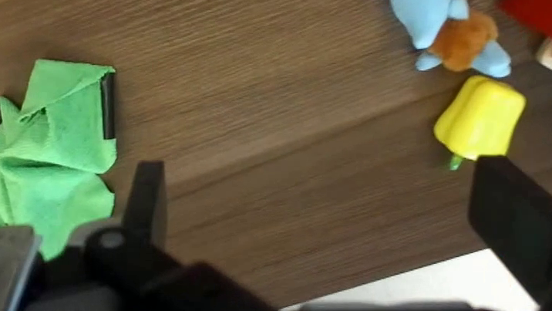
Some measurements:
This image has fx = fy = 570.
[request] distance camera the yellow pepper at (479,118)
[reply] 40.4 cm.
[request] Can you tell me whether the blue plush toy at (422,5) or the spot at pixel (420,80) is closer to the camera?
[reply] The blue plush toy at (422,5).
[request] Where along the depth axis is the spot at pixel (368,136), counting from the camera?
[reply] 44.2 cm.
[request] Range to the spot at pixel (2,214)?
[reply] 43.8 cm.
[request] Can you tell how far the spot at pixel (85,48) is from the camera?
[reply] 38.8 cm.
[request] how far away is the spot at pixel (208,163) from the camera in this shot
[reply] 44.4 cm.
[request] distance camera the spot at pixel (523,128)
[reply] 44.9 cm.
